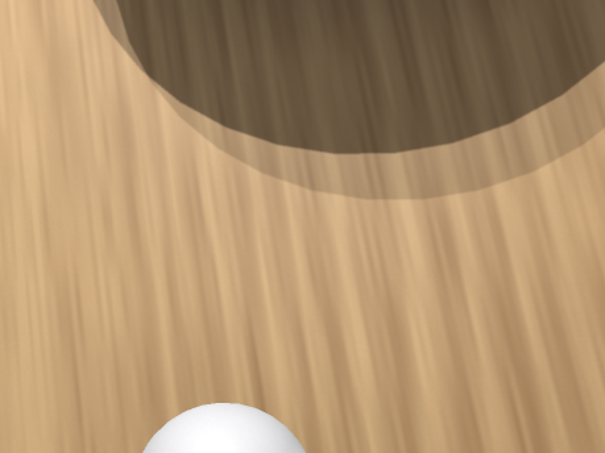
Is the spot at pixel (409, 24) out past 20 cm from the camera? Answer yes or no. Yes
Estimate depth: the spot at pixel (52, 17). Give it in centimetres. 29.4 cm
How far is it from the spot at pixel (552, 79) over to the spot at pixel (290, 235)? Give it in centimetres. 8.9 cm
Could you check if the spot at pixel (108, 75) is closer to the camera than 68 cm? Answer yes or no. Yes
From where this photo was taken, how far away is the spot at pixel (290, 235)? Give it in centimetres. 26.8 cm
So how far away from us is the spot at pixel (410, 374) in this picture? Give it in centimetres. 25.4 cm
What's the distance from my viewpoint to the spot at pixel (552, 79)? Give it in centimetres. 27.4 cm
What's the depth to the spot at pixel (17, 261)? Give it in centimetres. 27.2 cm
